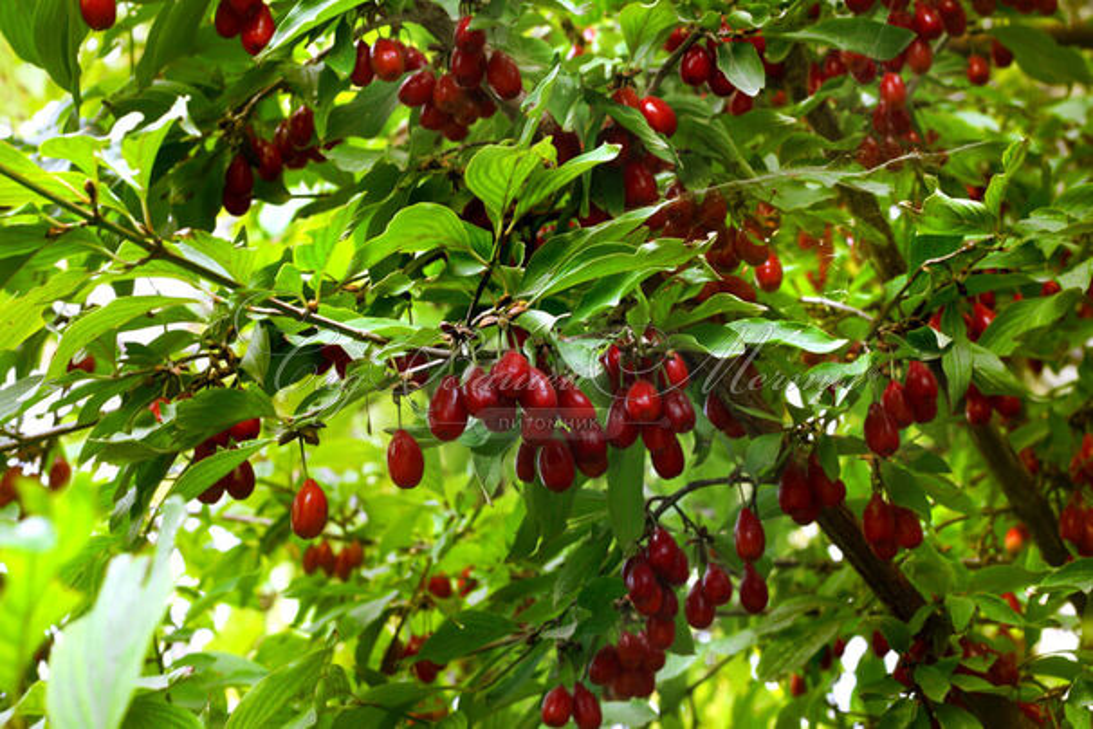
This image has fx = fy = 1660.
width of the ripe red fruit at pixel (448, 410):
12 mm
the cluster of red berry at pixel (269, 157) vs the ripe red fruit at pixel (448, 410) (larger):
the cluster of red berry
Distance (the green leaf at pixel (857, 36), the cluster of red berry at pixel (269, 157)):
236 mm
